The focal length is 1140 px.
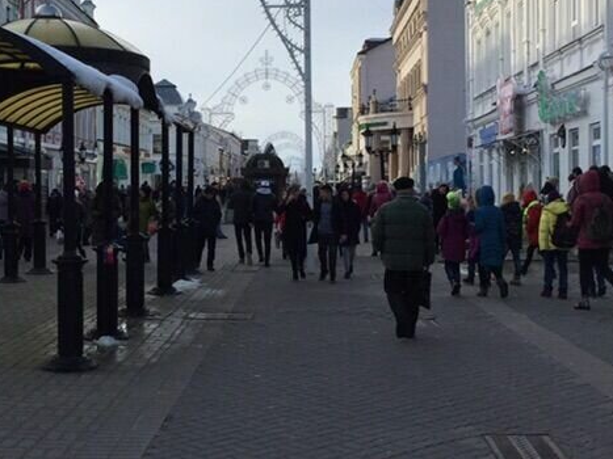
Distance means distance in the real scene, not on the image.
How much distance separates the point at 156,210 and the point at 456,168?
18671mm

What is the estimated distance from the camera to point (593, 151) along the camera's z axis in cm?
2703

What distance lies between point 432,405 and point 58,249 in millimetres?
22165

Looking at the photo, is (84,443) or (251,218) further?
(251,218)

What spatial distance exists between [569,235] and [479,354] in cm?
522

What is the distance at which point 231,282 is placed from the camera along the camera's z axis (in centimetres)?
1986

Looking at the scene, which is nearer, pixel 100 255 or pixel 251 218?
pixel 100 255

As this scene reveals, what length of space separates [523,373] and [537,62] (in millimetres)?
23692

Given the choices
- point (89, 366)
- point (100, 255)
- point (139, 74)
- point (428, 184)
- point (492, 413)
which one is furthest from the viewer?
point (428, 184)

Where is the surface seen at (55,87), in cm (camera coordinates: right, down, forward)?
(-334, -190, 1496)

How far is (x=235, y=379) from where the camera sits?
960 centimetres

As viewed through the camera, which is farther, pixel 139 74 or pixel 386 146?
pixel 386 146

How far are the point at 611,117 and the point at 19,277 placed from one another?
44.4 feet

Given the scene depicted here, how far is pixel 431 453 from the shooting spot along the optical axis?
7.12 m

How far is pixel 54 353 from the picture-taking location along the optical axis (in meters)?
10.8

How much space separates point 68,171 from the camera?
9.88 metres

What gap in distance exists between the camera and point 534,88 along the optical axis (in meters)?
32.3

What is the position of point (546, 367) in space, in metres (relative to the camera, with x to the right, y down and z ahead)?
(2.15, 1.25, 10.40)

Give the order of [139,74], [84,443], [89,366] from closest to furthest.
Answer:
1. [84,443]
2. [89,366]
3. [139,74]

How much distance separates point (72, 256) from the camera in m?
9.67

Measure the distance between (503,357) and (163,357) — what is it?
10.7ft

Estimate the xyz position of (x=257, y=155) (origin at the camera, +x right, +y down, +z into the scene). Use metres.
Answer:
(-2.41, -3.66, 56.13)

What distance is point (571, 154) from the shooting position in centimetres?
2911
